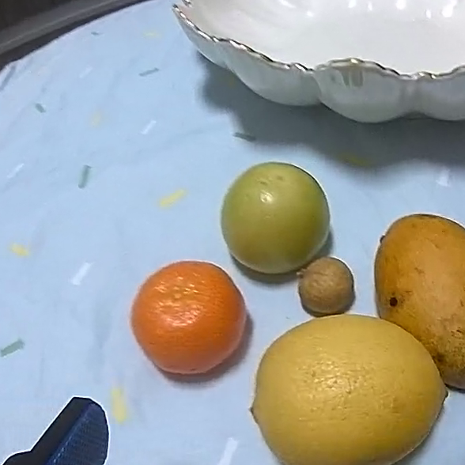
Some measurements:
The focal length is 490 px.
Query: Width across the green round fruit located at (273, 208), please. Give it in millimeters. Roughly is fine.
Result: 45 mm.
Query: Could you estimate how far the white scalloped bowl located at (395, 15) is from the camera in millimeters? Roughly is fine.
Result: 343 mm.
Query: Camera distance of the green round fruit located at (273, 208) in millimeters? Roughly is fine.
Result: 192 mm.
Query: What's the length of the vector from the white scalloped bowl located at (395, 15) to the green round fruit located at (273, 208) in millimeters? Roughly is fine.
Result: 247 mm.
